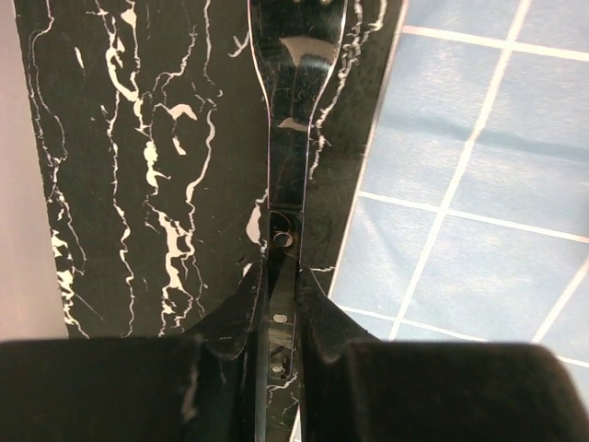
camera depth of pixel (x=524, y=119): 16 cm
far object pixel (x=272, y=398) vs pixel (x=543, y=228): pixel (x=272, y=398)
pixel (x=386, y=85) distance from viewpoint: 17 cm
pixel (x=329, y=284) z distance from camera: 23 cm
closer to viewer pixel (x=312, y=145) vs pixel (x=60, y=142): pixel (x=312, y=145)
